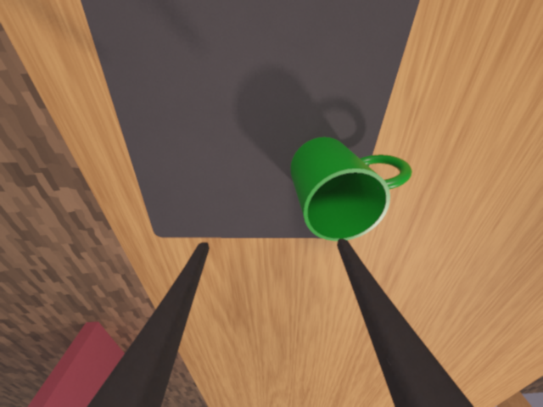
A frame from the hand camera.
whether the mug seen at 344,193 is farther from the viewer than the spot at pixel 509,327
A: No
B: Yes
A: No
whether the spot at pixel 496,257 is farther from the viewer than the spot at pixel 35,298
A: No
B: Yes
A: No
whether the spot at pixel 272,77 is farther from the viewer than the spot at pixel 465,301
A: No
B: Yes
A: No
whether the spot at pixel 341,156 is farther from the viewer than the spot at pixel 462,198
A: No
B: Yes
A: No
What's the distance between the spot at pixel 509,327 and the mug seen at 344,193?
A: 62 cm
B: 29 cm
A: 62 cm
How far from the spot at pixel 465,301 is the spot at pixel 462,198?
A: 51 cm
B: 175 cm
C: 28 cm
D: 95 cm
C: 28 cm
